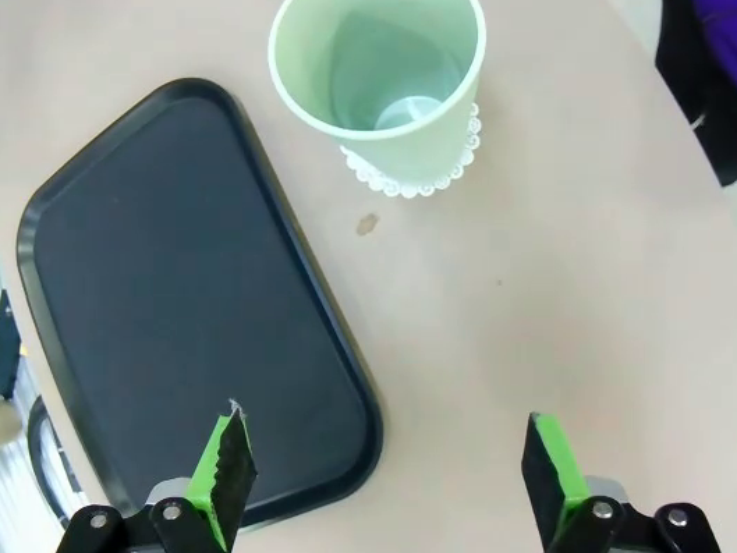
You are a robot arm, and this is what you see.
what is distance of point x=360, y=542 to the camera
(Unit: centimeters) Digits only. 34.1
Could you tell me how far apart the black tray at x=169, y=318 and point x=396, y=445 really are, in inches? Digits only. 7.6
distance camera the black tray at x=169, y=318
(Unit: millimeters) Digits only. 367
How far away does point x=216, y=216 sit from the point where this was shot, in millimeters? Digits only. 358
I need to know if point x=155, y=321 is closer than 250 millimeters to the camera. No.
